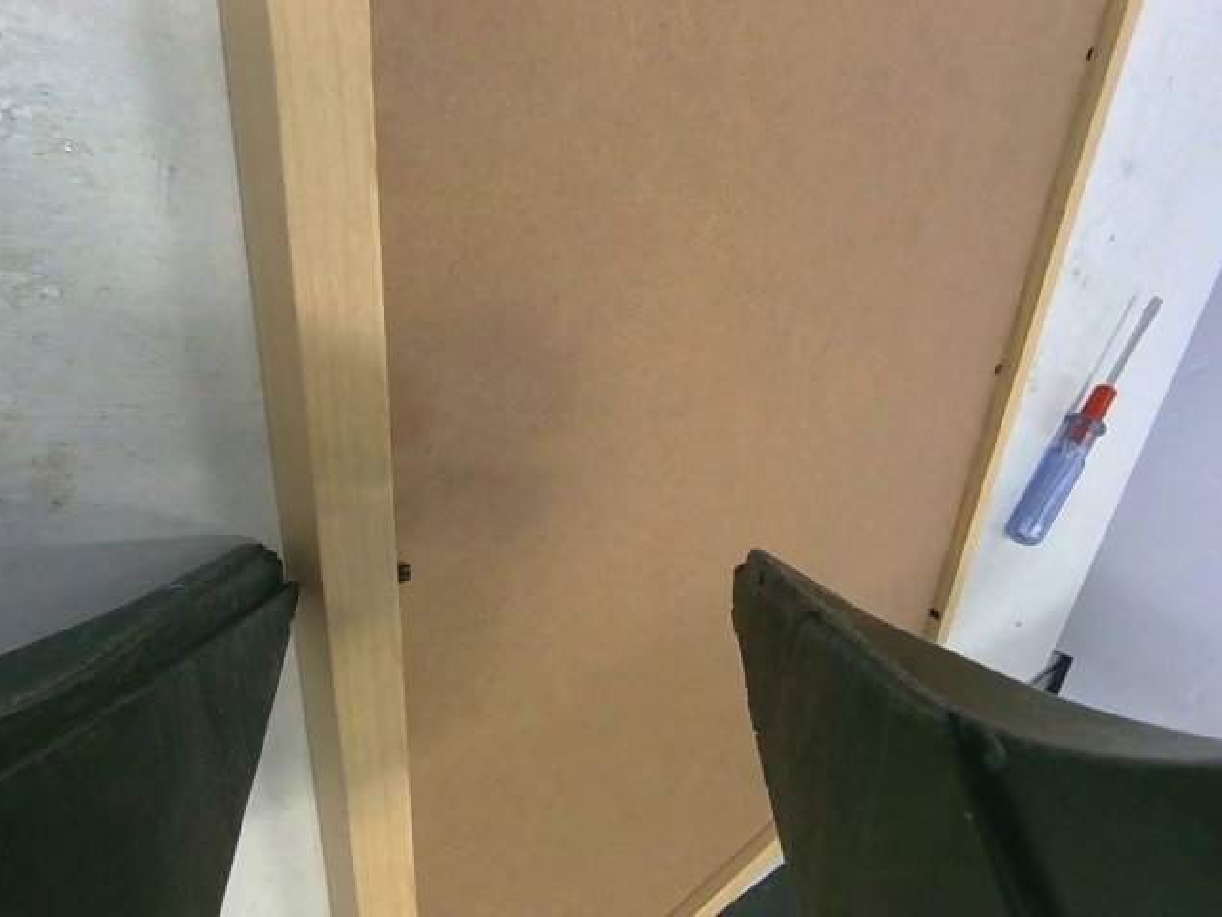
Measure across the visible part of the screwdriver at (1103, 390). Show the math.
Actual size: about 16.7 cm
Opposite edges: (1018, 541), (1156, 297)
Size in the image = sqrt((1156 - 1018)^2 + (541 - 297)^2) = 280 px
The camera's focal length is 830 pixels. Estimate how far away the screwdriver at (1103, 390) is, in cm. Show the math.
Distance from the camera = focal length * actual size / size in the image = 830 * 16.7 / 280 = 49.5 cm
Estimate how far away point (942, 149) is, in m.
0.261
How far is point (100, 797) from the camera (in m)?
0.086
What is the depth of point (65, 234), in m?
0.112
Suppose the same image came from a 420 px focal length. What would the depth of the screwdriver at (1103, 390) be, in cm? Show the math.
Distance from the camera = focal length * actual size / size in the image = 420 * 16.7 / 280 = 25.1 cm
